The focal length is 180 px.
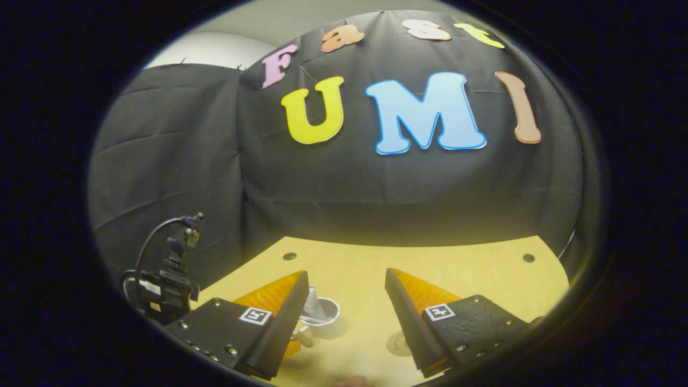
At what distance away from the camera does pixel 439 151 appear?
1.488 ft

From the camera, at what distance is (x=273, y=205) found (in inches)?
33.25

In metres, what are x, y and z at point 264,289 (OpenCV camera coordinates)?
(-0.060, 0.077, 0.102)

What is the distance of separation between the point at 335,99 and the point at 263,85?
0.55 metres

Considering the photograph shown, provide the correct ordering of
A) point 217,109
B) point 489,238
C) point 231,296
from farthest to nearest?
point 217,109 > point 489,238 > point 231,296

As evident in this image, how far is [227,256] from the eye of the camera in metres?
0.81

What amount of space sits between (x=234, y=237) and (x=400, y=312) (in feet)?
3.54

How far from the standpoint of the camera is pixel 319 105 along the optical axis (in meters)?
0.64

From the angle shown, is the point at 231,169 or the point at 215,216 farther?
the point at 231,169

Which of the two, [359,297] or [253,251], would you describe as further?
[253,251]

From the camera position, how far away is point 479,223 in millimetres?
434

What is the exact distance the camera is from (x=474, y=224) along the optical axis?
443 mm

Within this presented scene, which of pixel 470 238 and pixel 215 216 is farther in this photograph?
pixel 215 216

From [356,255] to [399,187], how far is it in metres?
0.29

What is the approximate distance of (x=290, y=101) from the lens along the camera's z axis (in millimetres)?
677

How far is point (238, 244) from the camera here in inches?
35.08

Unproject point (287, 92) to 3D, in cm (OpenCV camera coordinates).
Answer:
(-28.7, -59.8, 67.4)

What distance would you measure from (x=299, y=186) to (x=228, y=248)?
2.127 ft

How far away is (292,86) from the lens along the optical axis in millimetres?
654

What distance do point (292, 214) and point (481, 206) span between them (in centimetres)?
78.3

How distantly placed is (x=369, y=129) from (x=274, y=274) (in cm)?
62.9

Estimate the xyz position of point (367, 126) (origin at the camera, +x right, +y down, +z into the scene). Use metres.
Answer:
(0.082, -0.290, 0.568)

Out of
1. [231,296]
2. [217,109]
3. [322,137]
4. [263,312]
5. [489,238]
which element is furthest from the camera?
[217,109]
